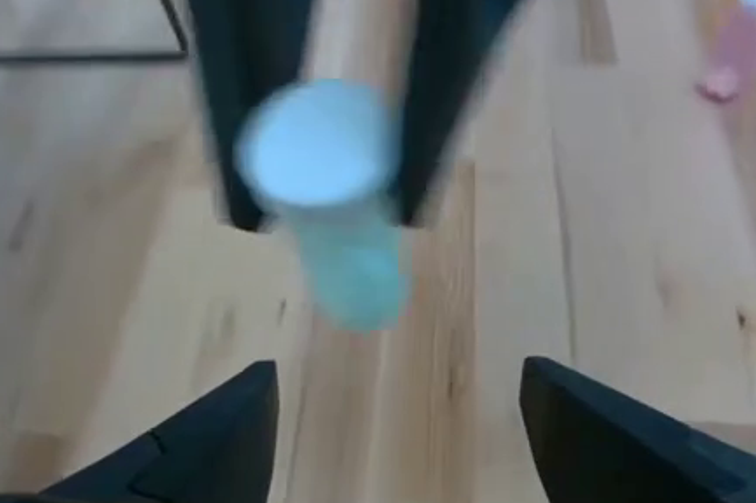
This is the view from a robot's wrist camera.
- Not the length, the width: how wide is the white cap located at [316, 144], in inches? Tell me briefly.
- The white cap located at [316, 144]: about 1.1 in.
- How much distance separates the camera from the white cap located at [316, 144], in inches? Tell me briefly.
- Looks like 3.9 in.
